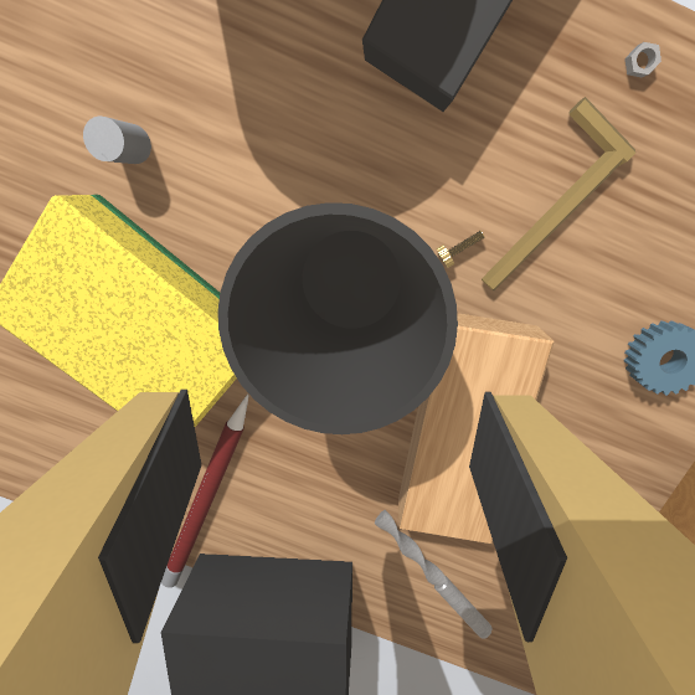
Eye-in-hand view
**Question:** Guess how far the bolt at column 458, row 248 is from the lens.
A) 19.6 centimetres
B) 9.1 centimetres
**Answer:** A

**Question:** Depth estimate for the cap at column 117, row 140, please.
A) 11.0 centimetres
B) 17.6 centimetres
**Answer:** B

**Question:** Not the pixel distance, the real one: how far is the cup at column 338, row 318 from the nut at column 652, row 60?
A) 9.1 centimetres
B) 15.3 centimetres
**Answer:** B

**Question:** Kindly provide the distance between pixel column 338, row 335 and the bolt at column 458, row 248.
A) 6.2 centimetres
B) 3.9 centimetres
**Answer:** A

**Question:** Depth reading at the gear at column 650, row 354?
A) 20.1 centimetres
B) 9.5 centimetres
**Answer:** A

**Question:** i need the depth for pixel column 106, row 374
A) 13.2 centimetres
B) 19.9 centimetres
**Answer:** B

